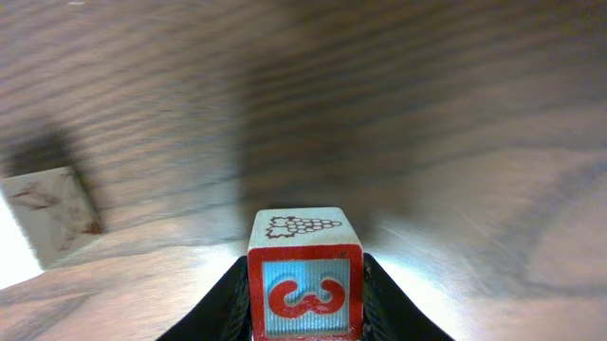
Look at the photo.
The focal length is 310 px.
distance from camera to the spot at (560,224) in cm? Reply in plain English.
Roughly 10.3 cm.
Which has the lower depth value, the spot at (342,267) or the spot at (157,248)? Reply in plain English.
The spot at (342,267) is nearer.
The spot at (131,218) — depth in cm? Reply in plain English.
Around 11.6 cm.
